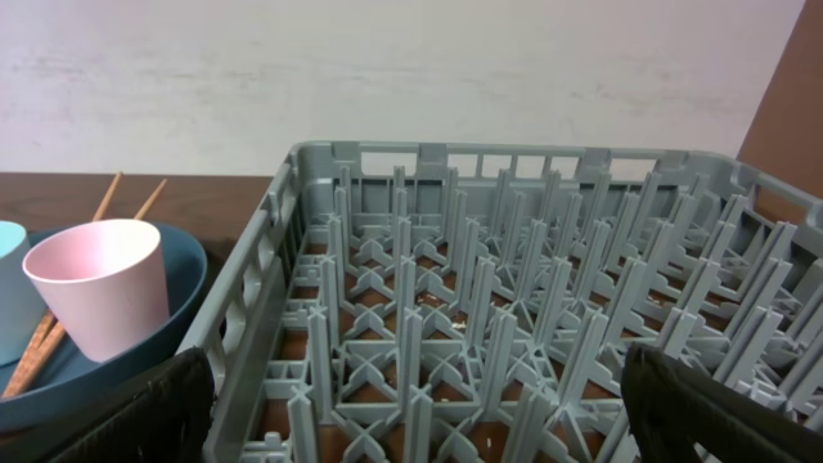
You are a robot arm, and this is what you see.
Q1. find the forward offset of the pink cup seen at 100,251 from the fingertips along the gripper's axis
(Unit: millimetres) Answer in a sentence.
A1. The axial distance from the jaws to the pink cup seen at 100,251 is 193 millimetres.

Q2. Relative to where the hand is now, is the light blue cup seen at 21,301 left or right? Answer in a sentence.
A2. Relative to my fingers, the light blue cup seen at 21,301 is on my left.

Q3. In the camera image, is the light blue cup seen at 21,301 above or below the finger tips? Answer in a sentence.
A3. The light blue cup seen at 21,301 appears above the finger tips in the camera image.

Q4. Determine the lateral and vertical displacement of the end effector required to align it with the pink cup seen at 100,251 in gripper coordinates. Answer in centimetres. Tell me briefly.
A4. Shift 22.4 centimetres to the left and 6.8 centimetres down.

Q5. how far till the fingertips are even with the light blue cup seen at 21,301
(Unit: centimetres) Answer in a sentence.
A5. In the pointing direction, the distance still to close between the jaws and the light blue cup seen at 21,301 is 16.1 centimetres.

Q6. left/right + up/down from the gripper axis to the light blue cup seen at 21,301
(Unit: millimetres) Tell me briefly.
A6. You'd move 263 millimetres to the left and 89 millimetres down.

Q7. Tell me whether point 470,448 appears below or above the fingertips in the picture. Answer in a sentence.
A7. In the picture, point 470,448 is below the fingertips.

